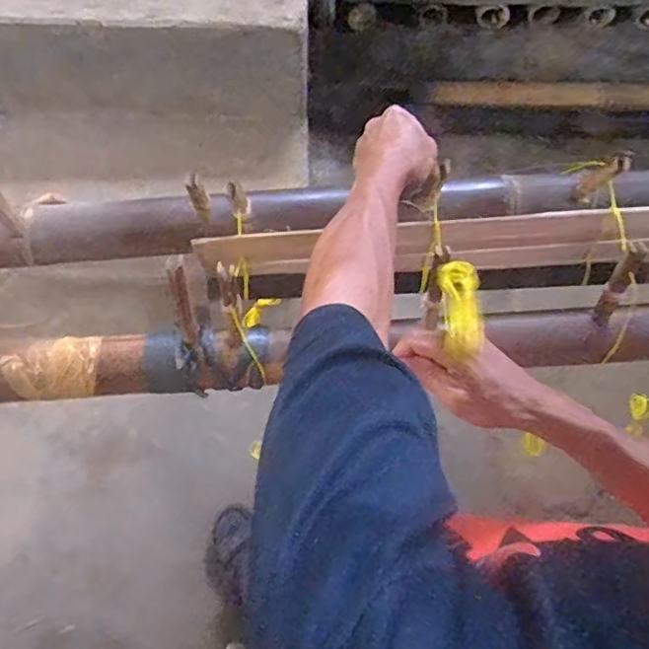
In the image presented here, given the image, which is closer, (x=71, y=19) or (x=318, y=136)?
(x=71, y=19)

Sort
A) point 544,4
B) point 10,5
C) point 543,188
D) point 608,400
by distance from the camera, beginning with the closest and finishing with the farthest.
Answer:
point 543,188
point 608,400
point 10,5
point 544,4

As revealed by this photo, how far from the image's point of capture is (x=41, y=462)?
1258 mm

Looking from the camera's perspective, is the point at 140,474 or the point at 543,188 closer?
the point at 543,188

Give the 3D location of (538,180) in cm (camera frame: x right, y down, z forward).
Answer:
(20.1, -13.6, 57.7)

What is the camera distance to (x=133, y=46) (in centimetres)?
115.9

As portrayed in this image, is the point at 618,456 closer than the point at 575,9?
Yes

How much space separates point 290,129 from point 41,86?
499 millimetres

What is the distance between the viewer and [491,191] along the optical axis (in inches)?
22.29

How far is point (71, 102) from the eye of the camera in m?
1.251

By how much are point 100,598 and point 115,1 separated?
3.715 ft

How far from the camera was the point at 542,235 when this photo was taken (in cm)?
52.9

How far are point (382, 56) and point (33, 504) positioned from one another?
1.302 m

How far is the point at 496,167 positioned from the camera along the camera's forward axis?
5.972ft

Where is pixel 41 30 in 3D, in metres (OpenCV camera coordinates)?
(-0.514, -0.536, 1.116)

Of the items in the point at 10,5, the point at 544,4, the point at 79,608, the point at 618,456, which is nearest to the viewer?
the point at 618,456

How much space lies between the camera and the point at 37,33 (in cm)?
112.1

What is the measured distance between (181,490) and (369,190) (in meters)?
1.019

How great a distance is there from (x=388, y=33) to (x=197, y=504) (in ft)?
3.885

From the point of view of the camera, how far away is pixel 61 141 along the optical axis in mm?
1312

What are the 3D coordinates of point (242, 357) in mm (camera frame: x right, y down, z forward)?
(-67, 27, 498)

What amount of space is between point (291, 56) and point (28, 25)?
1.565ft

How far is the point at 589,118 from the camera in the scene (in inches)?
68.02
